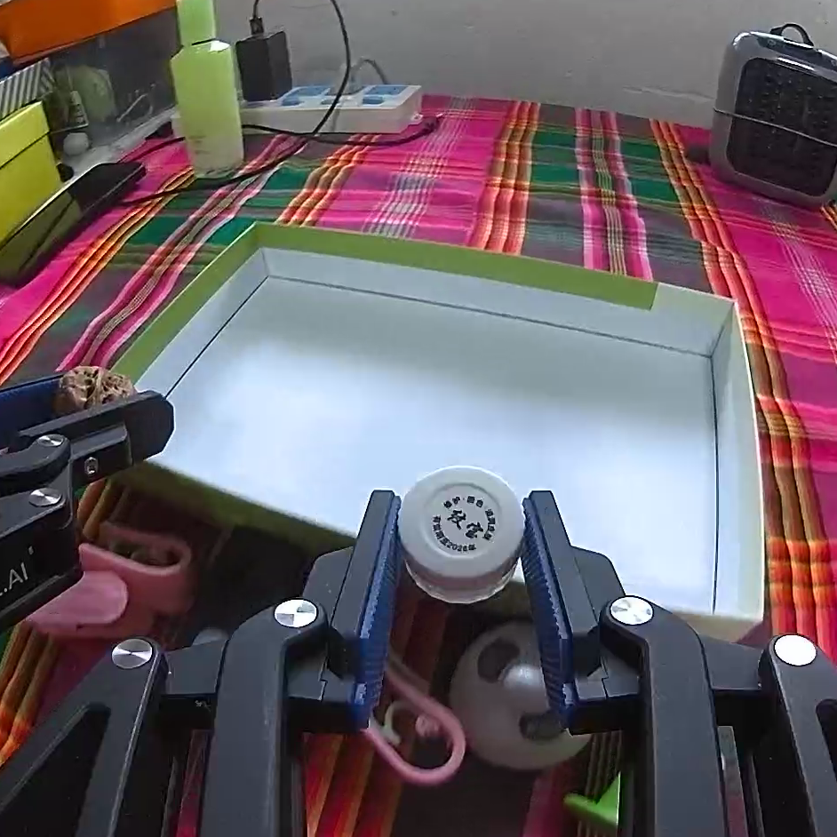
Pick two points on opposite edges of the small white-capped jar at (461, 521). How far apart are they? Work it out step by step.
Real size: about 2.9 cm
Edge pixels: (461, 466), (461, 603)
Apparent size = 603 - 466 = 137 px
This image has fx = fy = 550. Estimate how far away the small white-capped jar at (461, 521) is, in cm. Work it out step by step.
Distance from the camera = focal length * real size / apparent size = 550 * 2.9 / 137 = 11.6 cm
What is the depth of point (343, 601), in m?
0.081
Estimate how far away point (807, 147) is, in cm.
33.5
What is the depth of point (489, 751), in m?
0.121
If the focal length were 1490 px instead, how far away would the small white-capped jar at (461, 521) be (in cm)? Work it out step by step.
Distance from the camera = focal length * real size / apparent size = 1490 * 2.9 / 137 = 31.5 cm
